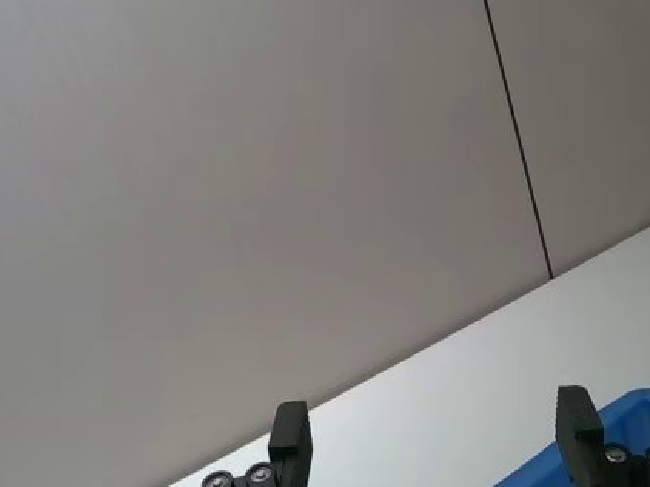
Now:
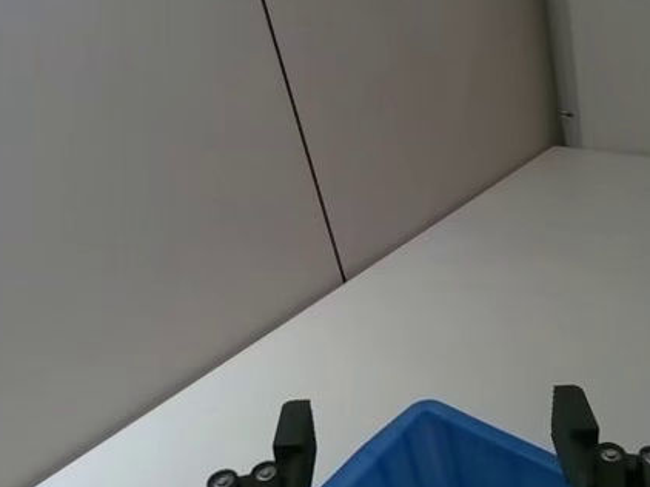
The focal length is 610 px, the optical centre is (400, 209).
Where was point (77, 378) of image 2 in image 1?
[307, 341]
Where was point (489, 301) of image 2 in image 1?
out of view
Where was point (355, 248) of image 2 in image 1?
[564, 245]
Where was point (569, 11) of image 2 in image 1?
out of view
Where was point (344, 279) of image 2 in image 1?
[551, 276]
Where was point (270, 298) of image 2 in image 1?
[478, 287]
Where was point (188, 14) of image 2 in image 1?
[414, 12]
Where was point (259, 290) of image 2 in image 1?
[468, 278]
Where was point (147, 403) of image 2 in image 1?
[363, 373]
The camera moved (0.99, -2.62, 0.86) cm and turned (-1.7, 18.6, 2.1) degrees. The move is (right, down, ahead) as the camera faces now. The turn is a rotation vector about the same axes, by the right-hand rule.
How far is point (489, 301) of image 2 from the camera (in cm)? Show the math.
Match in image 1: out of view, so can't triangulate
Depth: about 57.4 cm
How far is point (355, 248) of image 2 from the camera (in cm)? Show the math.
Match in image 1: (564, 245)
Lens distortion: small
With the camera's turn undone = (564, 245) rotated by (1.7, -18.6, -2.1) degrees = (363, 224)
Shift in y = 224 - 248 = -24 px
Pixels from centre = 224 - 209 = 15 px
Depth = (focal length * move down - pixels from centre * move ahead) / shift = (610 * (-2.62) - 15 * 0.86) / (-24) = (-1598.2 - 12.9) / (-24) = -1611.1 / (-24) = 67.1 cm
